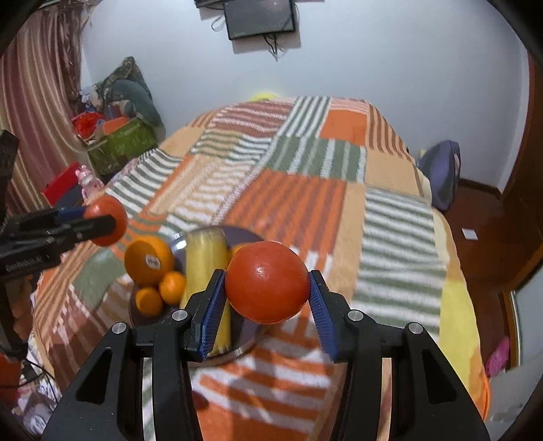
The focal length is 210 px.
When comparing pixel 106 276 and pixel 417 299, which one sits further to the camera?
pixel 106 276

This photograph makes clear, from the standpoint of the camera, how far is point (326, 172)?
1.269 feet

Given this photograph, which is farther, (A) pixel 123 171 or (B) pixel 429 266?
(A) pixel 123 171

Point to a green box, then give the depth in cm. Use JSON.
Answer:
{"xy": [119, 142], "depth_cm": 116.8}

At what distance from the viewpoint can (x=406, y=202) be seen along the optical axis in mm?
295

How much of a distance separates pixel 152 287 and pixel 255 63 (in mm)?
1338

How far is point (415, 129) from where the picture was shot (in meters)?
1.024

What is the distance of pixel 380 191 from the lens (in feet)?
1.066

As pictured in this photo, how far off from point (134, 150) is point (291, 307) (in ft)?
5.589

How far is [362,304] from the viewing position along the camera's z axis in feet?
0.651

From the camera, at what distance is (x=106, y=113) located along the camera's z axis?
1.094 meters

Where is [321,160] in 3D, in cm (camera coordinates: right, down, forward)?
(11.3, -12.9, 40.1)

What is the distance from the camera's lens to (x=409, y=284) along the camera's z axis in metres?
0.198

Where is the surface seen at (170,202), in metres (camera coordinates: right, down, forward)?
(-0.185, -0.045, 0.379)

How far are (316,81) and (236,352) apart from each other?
134.4 cm

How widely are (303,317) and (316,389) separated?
0.081 meters

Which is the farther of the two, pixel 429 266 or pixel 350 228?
pixel 350 228

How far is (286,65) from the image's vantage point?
0.990 metres
